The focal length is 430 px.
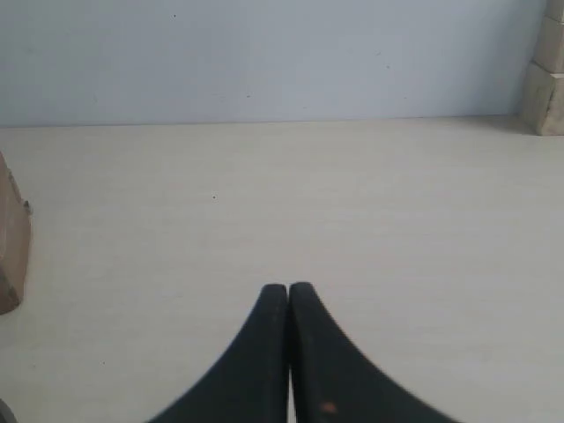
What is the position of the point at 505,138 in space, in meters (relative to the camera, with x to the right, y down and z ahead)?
(0.313, -0.078, 0.611)

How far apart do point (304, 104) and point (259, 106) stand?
70 mm

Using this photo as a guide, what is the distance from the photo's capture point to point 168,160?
569 millimetres

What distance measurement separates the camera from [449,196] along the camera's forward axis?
489mm

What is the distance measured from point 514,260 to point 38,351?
40.1 centimetres

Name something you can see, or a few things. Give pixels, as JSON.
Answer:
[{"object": "box", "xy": [11, 239]}]

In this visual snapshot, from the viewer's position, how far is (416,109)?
25.68 inches

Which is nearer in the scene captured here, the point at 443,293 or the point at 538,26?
the point at 443,293

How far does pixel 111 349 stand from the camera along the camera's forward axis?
12.72 inches

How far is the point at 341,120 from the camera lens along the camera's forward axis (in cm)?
67.2

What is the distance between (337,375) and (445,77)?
0.627 m

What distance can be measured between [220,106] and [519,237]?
448mm

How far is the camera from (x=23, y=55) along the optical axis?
65.5 centimetres

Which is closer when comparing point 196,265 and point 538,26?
point 196,265

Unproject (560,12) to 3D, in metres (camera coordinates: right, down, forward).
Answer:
(0.347, -0.225, 0.541)

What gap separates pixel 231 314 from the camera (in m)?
0.349

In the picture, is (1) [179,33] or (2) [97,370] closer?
(2) [97,370]

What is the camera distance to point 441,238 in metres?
0.426
